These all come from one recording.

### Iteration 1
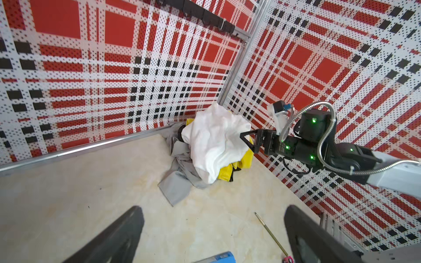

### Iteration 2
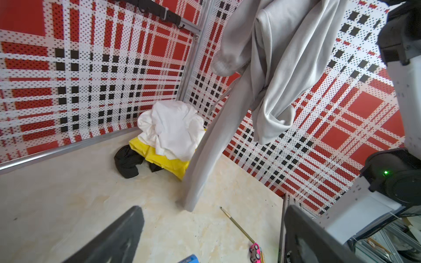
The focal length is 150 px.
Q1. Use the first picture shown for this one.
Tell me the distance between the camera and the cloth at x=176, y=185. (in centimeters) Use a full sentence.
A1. From where the picture was taken, the cloth at x=176, y=185 is about 49.2 centimeters away.

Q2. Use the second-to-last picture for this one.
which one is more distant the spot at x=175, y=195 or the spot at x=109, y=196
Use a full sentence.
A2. Of the pair the spot at x=175, y=195 and the spot at x=109, y=196, the one farther out is the spot at x=175, y=195.

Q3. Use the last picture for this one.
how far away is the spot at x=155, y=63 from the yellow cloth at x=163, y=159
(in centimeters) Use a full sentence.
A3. The yellow cloth at x=163, y=159 and the spot at x=155, y=63 are 38.9 centimeters apart.

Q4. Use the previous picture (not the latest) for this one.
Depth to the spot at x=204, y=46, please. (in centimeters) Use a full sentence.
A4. From the lens, the spot at x=204, y=46 is about 59.7 centimeters away.

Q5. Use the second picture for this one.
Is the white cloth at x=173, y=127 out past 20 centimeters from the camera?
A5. yes

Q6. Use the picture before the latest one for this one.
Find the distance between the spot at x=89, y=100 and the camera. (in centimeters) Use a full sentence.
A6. The camera is separated from the spot at x=89, y=100 by 43.8 centimeters.

